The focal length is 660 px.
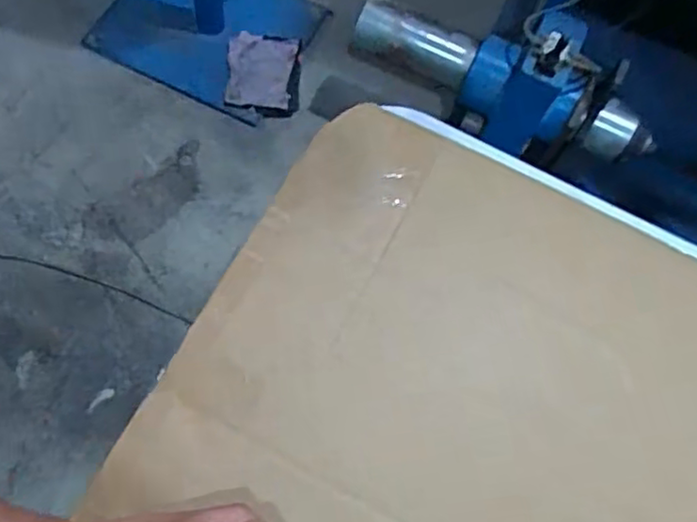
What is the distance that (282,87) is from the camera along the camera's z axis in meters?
1.46

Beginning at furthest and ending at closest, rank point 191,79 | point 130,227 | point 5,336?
point 191,79 → point 130,227 → point 5,336

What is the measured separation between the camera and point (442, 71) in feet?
4.12

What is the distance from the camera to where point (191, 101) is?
56.89 inches

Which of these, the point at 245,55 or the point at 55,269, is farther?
the point at 245,55

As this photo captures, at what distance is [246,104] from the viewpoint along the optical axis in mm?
1441

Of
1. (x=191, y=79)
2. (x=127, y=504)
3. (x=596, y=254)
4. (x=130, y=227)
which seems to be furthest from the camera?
(x=191, y=79)

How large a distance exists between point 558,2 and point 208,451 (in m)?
1.15

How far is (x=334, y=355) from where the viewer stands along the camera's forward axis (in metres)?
0.53

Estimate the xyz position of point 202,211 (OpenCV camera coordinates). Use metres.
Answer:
(-0.304, -0.104, 1.352)

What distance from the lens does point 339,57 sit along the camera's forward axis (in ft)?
4.93

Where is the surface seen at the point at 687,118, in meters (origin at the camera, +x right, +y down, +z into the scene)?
(0.738, -0.313, 1.465)

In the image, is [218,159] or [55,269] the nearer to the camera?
[55,269]

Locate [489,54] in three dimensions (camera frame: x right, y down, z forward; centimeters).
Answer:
(25.7, -37.9, 120.8)

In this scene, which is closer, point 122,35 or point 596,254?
point 596,254

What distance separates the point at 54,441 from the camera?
1132 mm

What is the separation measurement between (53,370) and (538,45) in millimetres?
1028

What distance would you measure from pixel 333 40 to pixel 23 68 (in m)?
0.69

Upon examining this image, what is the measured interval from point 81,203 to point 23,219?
11.4 cm

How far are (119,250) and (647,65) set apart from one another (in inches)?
45.34

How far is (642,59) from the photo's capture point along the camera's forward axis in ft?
4.54

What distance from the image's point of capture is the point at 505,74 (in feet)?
3.98

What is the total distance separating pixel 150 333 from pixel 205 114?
50.7 centimetres
